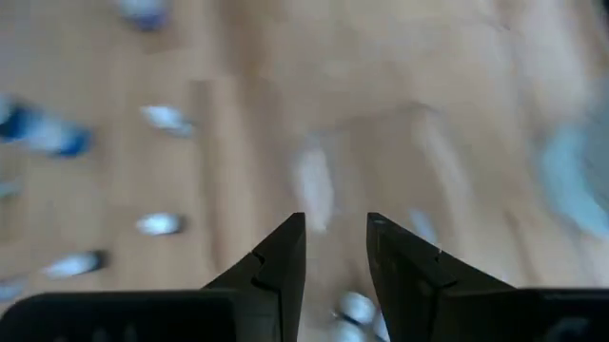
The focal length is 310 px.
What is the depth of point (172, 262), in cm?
27.8
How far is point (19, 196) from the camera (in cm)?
29.8
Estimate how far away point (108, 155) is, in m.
0.30
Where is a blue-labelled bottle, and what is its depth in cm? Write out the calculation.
Position in the image: (32, 128)
Edges: (36, 150), (47, 111)
Size in the image = √((47 - 36)² + (150 - 111)²) = 41 px
Physical size ≈ 3.6 cm
Depth = focal length × physical size / size in the image = 310 × 3.6 / 41 = 27.2 cm
